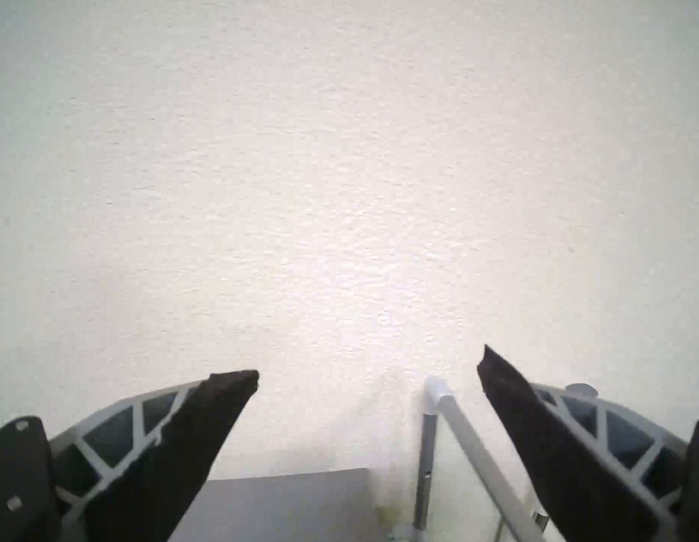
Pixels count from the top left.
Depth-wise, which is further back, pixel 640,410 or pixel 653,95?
pixel 640,410

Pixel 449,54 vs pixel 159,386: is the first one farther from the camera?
no

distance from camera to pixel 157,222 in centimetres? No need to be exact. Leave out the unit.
26

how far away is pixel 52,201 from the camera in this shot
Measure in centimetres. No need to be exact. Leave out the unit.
24

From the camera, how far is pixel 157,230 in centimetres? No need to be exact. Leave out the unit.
26

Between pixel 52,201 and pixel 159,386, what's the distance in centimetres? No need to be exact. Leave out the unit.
16

